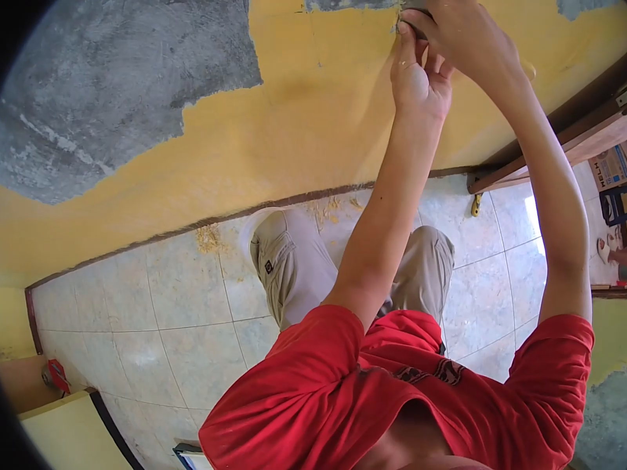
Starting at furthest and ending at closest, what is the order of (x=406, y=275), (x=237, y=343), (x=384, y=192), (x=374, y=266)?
(x=237, y=343) > (x=406, y=275) > (x=374, y=266) > (x=384, y=192)

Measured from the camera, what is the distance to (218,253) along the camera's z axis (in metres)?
0.88

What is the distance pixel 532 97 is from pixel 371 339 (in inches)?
19.44

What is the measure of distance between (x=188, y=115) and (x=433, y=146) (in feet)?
1.12

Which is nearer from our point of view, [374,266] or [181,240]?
[374,266]

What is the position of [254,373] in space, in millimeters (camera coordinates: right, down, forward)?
(-64, 141, 214)

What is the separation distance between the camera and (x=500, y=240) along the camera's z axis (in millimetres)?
839

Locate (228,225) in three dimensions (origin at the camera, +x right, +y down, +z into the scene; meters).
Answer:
(-0.340, -0.037, 0.916)

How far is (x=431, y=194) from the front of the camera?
2.890ft

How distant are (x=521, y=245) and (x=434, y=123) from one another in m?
1.07

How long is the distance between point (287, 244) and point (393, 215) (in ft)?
0.79

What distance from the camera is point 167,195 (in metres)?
0.55

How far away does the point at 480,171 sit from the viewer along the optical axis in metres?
0.86

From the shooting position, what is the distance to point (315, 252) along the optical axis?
0.49 m

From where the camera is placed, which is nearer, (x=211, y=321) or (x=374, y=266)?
(x=374, y=266)

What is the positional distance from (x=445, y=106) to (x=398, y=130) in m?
0.06

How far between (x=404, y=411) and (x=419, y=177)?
0.26 metres

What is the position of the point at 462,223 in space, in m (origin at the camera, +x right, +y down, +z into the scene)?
(0.618, -0.048, 0.865)

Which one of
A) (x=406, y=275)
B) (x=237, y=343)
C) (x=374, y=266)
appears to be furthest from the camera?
(x=237, y=343)

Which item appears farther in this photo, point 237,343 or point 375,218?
point 237,343

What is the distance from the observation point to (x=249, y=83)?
0.883 feet

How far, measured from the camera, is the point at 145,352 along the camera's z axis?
2.814 feet

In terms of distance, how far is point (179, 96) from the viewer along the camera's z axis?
24.8 cm
